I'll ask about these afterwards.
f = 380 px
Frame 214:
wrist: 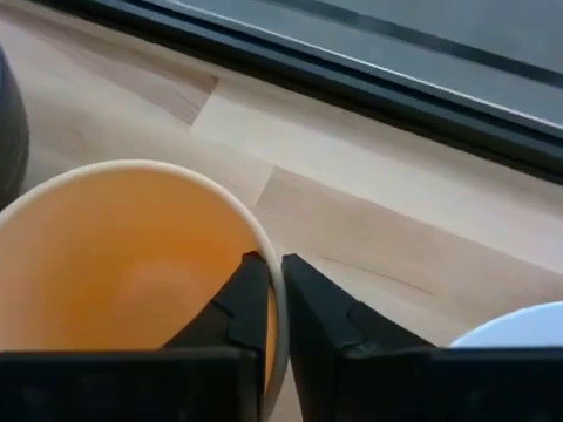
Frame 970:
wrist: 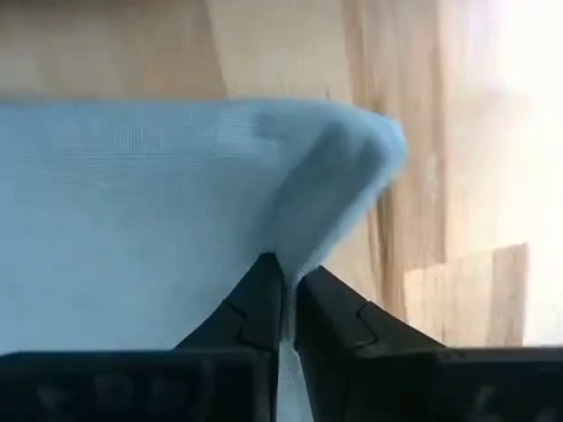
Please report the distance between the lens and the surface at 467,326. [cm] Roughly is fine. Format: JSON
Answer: {"result_cm": 14}
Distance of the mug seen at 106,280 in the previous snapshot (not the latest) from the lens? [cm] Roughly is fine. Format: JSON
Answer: {"result_cm": 13}
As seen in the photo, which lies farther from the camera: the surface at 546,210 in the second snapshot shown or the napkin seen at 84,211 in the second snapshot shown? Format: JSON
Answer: {"result": "surface at 546,210 in the second snapshot shown"}
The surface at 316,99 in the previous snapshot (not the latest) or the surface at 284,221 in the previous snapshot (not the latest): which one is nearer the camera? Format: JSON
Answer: {"result": "surface at 284,221 in the previous snapshot (not the latest)"}
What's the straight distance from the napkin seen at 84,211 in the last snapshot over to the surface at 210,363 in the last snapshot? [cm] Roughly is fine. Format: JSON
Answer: {"result_cm": 9}
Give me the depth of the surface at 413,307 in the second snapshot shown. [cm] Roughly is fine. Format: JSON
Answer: {"result_cm": 14}
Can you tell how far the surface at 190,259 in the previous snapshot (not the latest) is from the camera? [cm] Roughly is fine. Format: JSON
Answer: {"result_cm": 14}
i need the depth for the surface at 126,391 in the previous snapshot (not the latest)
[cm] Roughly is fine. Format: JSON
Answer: {"result_cm": 3}
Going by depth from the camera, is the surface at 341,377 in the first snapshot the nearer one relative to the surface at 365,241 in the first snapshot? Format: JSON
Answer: {"result": true}
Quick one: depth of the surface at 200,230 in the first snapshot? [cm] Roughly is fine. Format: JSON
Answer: {"result_cm": 12}
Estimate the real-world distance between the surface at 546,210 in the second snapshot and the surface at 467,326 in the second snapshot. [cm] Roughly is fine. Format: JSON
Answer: {"result_cm": 5}
